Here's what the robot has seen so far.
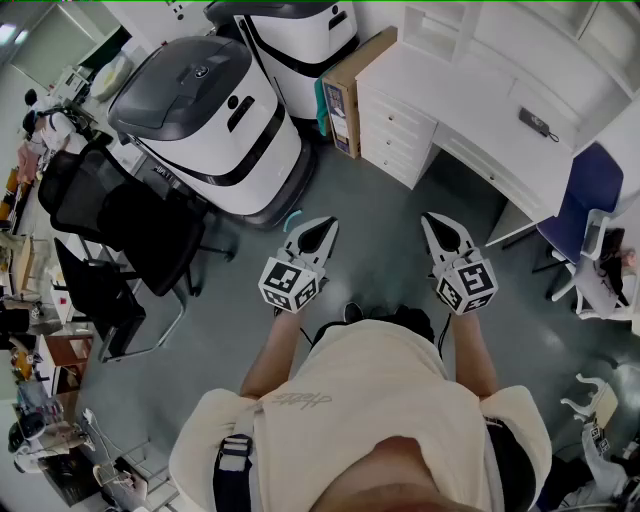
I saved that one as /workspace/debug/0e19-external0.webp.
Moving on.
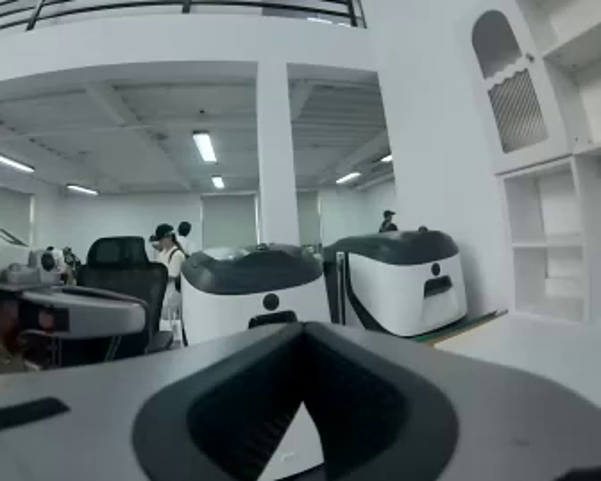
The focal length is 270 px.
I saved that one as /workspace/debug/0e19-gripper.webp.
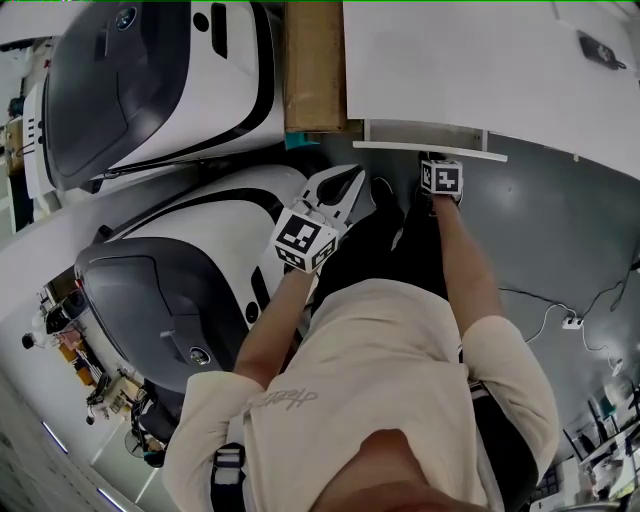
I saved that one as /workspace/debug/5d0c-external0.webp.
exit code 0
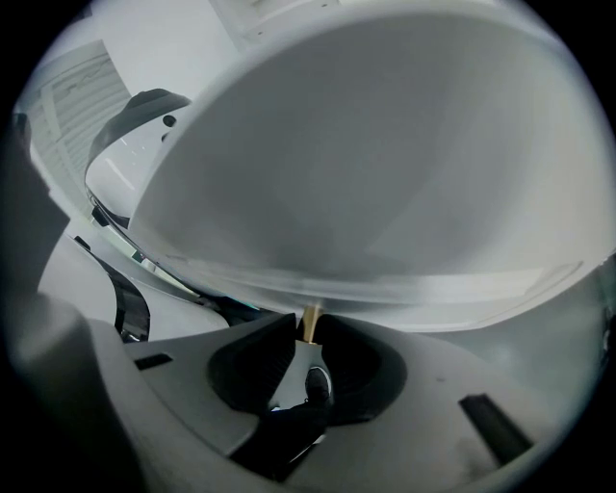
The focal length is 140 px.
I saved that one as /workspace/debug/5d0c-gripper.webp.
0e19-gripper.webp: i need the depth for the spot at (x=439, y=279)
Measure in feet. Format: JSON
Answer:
{"answer_ft": 3.6}
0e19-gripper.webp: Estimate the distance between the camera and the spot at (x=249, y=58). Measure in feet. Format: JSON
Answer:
{"answer_ft": 5.4}
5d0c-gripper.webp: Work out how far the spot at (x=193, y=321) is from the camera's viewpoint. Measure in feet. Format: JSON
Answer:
{"answer_ft": 1.5}
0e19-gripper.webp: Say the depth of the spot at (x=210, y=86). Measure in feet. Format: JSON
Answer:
{"answer_ft": 7.6}
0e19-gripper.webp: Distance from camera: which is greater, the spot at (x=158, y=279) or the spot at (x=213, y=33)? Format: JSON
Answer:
{"answer": "spot at (x=213, y=33)"}
